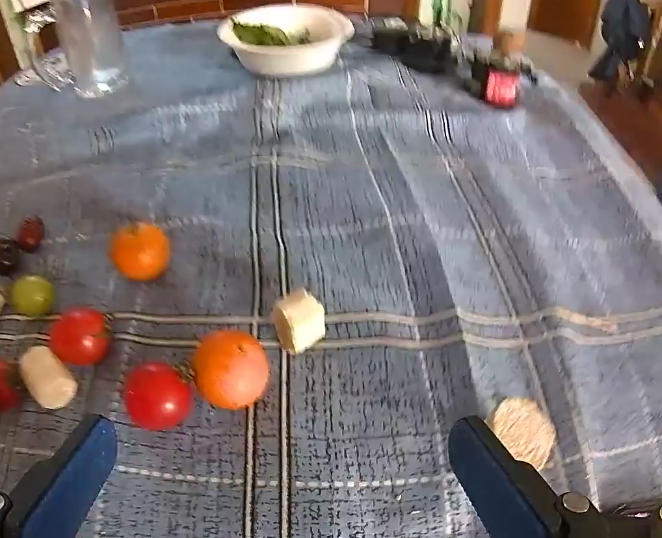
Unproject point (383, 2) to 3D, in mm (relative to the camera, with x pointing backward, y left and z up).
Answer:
(-957, -173, 760)

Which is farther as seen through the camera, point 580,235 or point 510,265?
point 580,235

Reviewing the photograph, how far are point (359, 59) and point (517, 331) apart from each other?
1.241 ft

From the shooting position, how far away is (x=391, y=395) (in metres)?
0.185

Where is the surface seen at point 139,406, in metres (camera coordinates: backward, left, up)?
(-0.152, 0.083, -0.059)

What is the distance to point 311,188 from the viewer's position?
0.924 feet

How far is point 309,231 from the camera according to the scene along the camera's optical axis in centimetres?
25.4

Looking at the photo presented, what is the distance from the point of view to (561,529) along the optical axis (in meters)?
0.057

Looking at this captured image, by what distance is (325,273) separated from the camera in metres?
0.232

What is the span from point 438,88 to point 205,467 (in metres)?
0.442

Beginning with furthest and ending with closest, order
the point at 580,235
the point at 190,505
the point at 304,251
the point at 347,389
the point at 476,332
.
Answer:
the point at 580,235
the point at 304,251
the point at 476,332
the point at 347,389
the point at 190,505

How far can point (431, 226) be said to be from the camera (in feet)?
0.829

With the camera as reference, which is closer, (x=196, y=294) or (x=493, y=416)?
(x=493, y=416)

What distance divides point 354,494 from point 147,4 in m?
1.244

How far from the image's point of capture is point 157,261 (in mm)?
214

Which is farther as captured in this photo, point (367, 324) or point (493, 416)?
point (367, 324)

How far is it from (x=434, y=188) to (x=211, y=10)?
39.06 inches

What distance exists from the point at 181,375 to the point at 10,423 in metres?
0.113

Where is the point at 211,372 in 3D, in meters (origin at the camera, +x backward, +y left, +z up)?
(-0.161, 0.051, -0.044)

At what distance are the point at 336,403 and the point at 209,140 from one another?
0.815 ft

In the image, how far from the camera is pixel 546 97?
41.2cm

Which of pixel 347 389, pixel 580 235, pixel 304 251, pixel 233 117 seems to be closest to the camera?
pixel 347 389

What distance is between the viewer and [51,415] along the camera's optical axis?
0.162m
